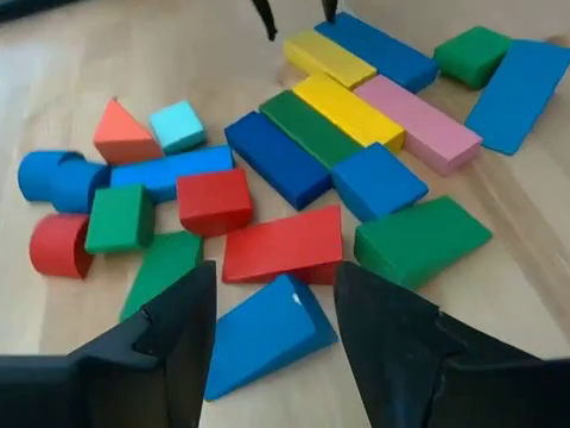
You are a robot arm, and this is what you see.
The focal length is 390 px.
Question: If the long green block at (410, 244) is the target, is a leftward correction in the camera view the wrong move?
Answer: Yes

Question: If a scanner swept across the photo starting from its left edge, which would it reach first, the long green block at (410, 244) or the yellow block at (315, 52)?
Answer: The yellow block

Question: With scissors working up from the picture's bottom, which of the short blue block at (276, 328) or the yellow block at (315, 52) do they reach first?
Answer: The short blue block

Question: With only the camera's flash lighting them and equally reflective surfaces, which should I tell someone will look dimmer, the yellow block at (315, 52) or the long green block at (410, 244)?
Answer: The yellow block

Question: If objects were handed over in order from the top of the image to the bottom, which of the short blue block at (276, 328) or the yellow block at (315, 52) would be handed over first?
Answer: The yellow block

